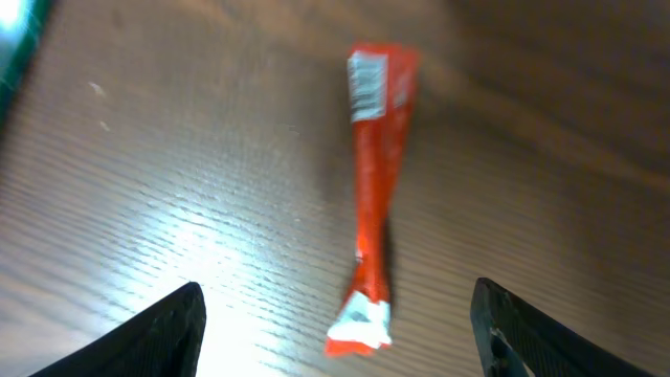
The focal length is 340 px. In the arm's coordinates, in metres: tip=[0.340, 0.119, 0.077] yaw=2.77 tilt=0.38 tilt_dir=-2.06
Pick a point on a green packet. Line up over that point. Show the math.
Green packet: pixel (26, 22)
Where the gripper would land: (325, 245)
Gap right in the image: about -0.140 m
Gap up in the image: about 0.108 m
Image right, in the arm's axes = (cos(yaw), sin(yaw)) = (cos(2.77), sin(2.77)) = (-0.932, 0.363)
Image up, in the arm's axes = (-sin(yaw), cos(yaw)) = (-0.363, -0.932)
Move = gap right * image right + gap up * image up = -0.140 * (-0.932, 0.363) + 0.108 * (-0.363, -0.932) = (0.091, -0.151) m
New position = tip + move = (0.340, 0.119) + (0.091, -0.151) = (0.431, -0.032) m
Length of the move = sqrt(0.091^2 + (-0.151)^2) = 0.176 m
Lined up before moving (within 0.02 m)? 0.176 >= 0.02, so no
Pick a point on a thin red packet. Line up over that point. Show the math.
Thin red packet: pixel (382, 63)
Where the gripper would land: (325, 245)
Gap right in the image: about 0.029 m
Gap up in the image: about 0.094 m
Image right, in the arm's axes = (cos(yaw), sin(yaw)) = (cos(2.77), sin(2.77)) = (-0.932, 0.363)
Image up, in the arm's axes = (-sin(yaw), cos(yaw)) = (-0.363, -0.932)
Move = gap right * image right + gap up * image up = 0.029 * (-0.932, 0.363) + 0.094 * (-0.363, -0.932) = (-0.061, -0.077) m
New position = tip + move = (0.340, 0.119) + (-0.061, -0.077) = (0.279, 0.042) m
Length of the move = sqrt((-0.061)^2 + (-0.077)^2) = 0.098 m
Lined up before moving (within 0.02 m)? 0.098 >= 0.02, so no
